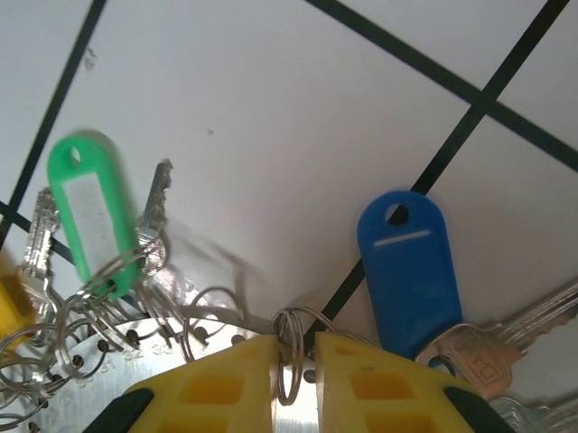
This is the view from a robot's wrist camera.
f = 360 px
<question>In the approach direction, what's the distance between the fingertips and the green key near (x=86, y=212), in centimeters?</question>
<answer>2.8 centimeters.</answer>
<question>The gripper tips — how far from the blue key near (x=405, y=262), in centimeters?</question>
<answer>3.7 centimeters.</answer>
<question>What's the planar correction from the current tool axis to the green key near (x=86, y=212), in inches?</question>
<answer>2.5 inches to the left, 1.1 inches up.</answer>
